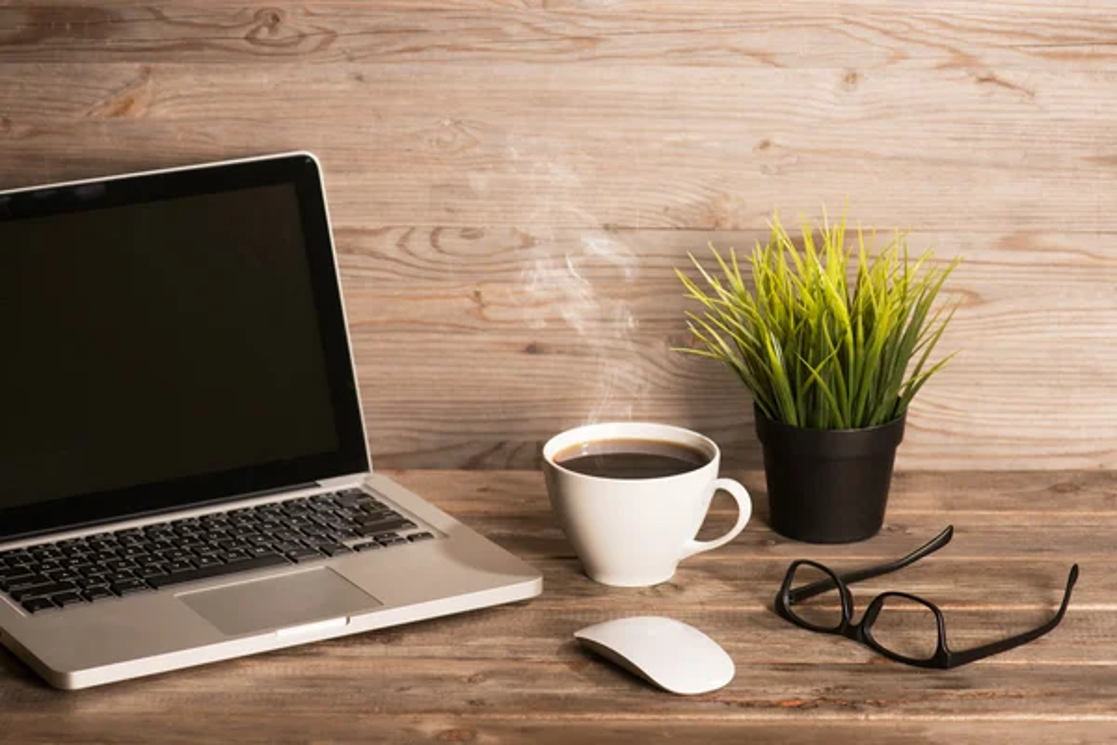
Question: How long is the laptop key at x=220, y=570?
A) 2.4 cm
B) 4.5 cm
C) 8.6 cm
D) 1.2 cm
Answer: C) 8.6 cm

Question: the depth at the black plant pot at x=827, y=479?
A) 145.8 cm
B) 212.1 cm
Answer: A) 145.8 cm

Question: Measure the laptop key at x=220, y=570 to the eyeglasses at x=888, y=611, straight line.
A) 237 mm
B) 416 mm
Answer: B) 416 mm

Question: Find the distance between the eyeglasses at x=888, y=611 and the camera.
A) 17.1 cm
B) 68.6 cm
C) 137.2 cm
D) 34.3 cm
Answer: C) 137.2 cm

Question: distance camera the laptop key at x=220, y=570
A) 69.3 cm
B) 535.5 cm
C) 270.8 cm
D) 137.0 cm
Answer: D) 137.0 cm

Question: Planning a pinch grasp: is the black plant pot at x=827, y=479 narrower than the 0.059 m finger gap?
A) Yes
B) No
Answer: B) No

